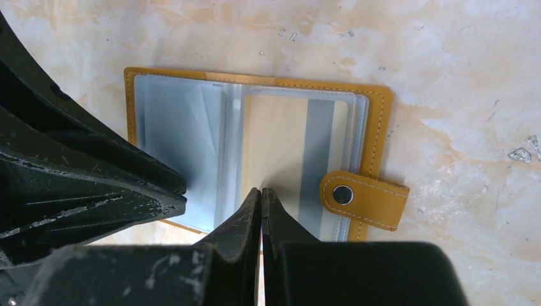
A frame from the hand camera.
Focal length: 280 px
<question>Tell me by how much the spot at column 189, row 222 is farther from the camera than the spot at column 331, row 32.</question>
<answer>5.2 centimeters.</answer>
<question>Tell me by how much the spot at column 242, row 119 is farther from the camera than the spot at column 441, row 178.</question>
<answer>2.8 centimeters.</answer>
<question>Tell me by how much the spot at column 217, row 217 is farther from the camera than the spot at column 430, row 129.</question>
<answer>4.8 centimeters.</answer>
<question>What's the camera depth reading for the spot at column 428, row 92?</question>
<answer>12.3 centimeters.</answer>
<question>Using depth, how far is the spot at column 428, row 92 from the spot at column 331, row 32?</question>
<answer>5.3 centimeters.</answer>
